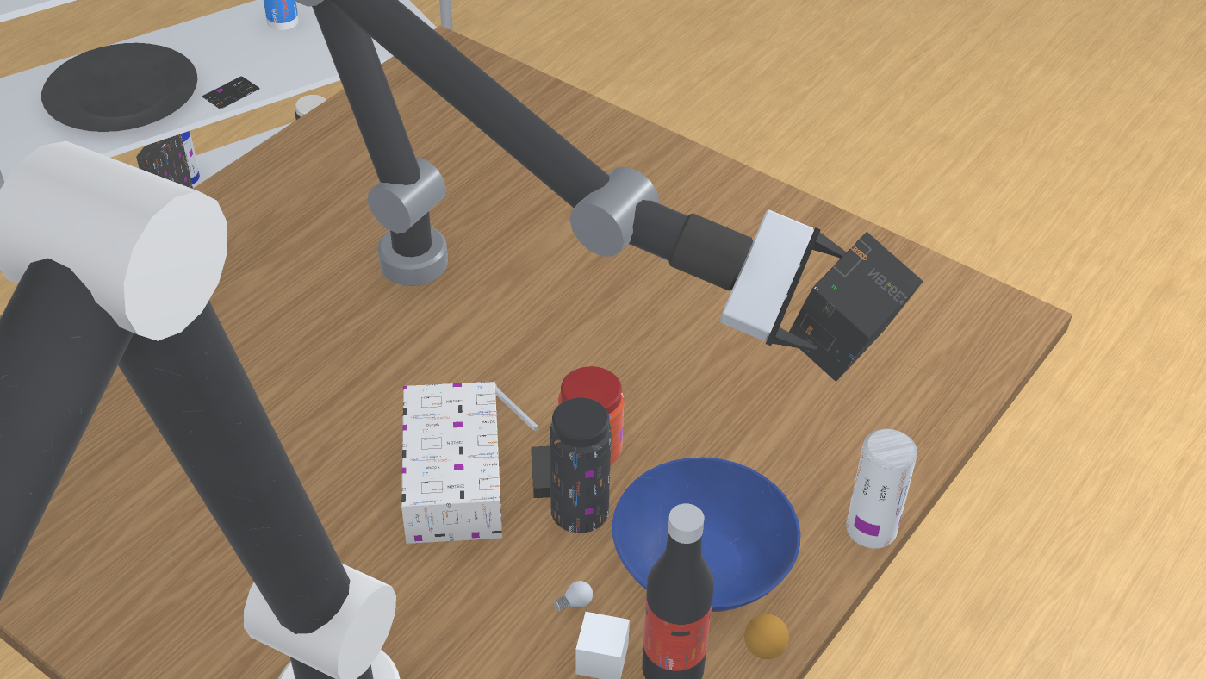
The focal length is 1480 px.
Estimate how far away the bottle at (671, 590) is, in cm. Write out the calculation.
Physical span ≈ 5.8 cm
Endpoints: (647, 589), (712, 594)
Apparent span = sqrt((712 - 647)^2 + (594 - 589)^2) = 65 px
Depth = focal length * physical span / apparent span = 1480 * 5.8 / 65 = 132.1 cm
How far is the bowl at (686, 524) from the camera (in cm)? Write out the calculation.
Physical span ≈ 18.7 cm
Endpoints: (618, 502), (795, 560)
Apparent span = sqrt((795 - 618)^2 + (560 - 502)^2) = 186 px
Depth = focal length * physical span / apparent span = 1480 * 18.7 / 186 = 148.8 cm
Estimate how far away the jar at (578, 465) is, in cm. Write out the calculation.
Physical span ≈ 5.8 cm
Endpoints: (550, 465), (609, 465)
Apparent span = 609 - 550 = 59 px
Depth = focal length * physical span / apparent span = 1480 * 5.8 / 59 = 145.5 cm
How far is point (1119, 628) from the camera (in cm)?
220.1
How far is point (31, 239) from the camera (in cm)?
81.8
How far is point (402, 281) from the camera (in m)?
1.79
